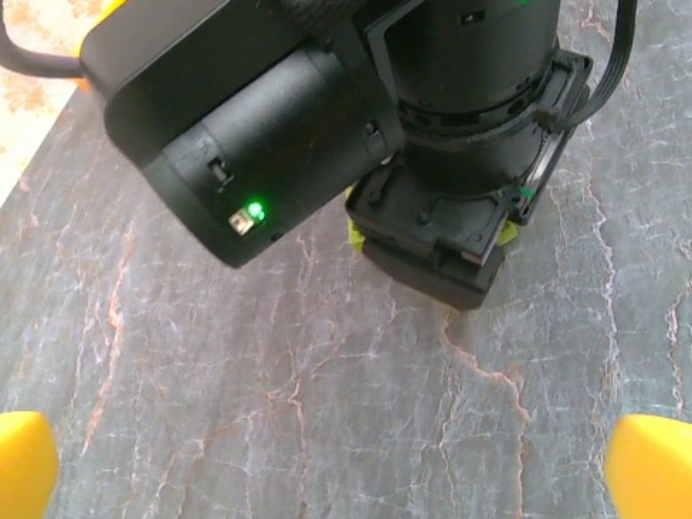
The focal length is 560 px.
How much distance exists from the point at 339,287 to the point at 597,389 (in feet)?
0.494

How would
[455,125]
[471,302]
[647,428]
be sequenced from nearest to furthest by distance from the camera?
[647,428] < [455,125] < [471,302]

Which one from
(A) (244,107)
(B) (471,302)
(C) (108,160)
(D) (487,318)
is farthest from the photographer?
(C) (108,160)

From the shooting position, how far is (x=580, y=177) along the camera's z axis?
11.86 inches

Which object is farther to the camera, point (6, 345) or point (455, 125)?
point (6, 345)

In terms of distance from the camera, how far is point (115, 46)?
12.2 cm

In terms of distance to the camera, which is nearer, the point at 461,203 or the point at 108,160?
the point at 461,203

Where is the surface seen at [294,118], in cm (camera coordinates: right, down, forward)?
(-1.2, -3.3, 13.0)

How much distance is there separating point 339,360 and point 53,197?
39.1 centimetres

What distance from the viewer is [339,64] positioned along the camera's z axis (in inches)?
5.00

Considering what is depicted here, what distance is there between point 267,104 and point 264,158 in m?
0.013

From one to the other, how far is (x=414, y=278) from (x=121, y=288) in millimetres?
277

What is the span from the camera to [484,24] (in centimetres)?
13.9

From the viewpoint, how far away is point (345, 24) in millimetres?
122

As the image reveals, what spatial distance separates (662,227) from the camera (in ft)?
0.891

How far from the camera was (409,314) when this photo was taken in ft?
1.024

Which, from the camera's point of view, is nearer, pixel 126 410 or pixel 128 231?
pixel 126 410

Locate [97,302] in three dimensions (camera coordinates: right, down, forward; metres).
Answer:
(-0.201, 0.035, 0.442)

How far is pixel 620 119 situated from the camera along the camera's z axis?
1.002 ft

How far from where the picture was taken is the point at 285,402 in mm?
323

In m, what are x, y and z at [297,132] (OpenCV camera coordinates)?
(-0.012, -0.030, 0.131)

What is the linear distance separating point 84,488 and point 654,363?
34.3 cm

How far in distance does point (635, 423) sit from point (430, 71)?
0.105 meters
